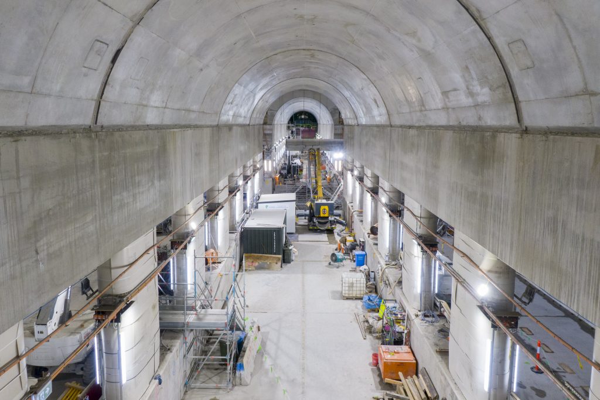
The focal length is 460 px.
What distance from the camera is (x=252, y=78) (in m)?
14.8

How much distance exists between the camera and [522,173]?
5.39m

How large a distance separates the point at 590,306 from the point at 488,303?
13.3 ft

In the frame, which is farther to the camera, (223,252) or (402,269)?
(223,252)

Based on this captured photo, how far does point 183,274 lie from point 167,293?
2.85 feet

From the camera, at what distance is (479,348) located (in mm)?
8203

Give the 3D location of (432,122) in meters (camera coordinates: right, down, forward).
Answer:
(2.73, -1.60, 9.57)

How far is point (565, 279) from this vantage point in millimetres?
4547

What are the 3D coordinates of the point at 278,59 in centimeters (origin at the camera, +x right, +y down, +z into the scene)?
(-67, -431, 1420)

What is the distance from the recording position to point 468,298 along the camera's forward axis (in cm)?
870

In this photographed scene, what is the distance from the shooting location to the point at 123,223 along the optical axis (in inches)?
248

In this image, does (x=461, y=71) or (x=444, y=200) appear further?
(x=444, y=200)

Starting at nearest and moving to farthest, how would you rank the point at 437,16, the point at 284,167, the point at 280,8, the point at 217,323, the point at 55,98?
the point at 55,98
the point at 437,16
the point at 280,8
the point at 217,323
the point at 284,167

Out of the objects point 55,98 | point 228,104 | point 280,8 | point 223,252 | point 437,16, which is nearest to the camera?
point 55,98

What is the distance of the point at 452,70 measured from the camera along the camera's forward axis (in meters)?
7.15

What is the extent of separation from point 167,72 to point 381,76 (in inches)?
232

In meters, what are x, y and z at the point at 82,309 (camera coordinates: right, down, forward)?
(-2.63, 1.33, 5.62)

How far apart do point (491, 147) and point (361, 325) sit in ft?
31.0

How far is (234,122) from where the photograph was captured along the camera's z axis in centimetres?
1692

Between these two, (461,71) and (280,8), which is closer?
(461,71)

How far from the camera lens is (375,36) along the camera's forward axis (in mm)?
8781

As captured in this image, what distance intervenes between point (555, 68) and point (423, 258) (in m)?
8.59

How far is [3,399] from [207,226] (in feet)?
38.1
